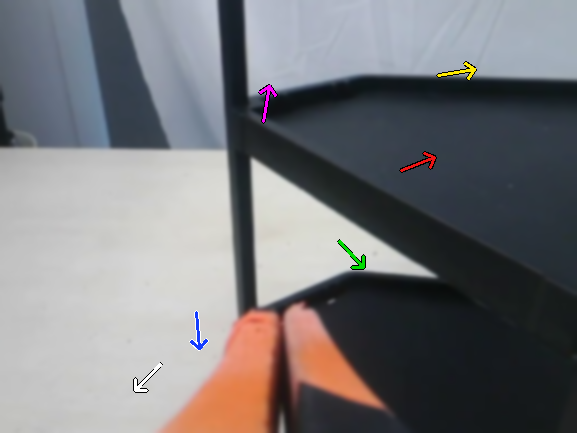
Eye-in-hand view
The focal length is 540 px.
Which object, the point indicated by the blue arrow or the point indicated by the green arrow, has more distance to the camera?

The point indicated by the green arrow

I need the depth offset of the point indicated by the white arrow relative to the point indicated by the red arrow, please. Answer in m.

0.113 m

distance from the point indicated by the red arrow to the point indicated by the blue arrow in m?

0.245 m

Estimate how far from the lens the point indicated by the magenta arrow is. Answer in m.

0.891 m

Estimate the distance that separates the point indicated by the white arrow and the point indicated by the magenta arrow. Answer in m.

0.610 m

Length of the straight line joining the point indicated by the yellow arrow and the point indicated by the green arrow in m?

0.495 m

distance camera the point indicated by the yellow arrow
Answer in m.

0.871 m

